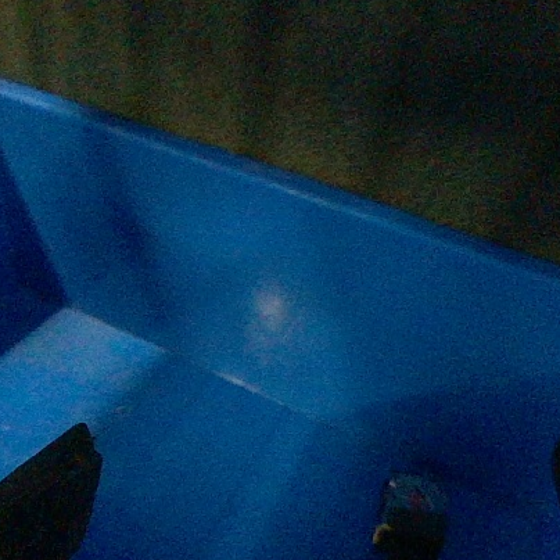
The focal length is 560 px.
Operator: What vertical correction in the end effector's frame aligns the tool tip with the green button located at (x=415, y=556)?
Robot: 19.1 centimetres down
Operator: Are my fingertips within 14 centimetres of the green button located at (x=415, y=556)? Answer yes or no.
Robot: no
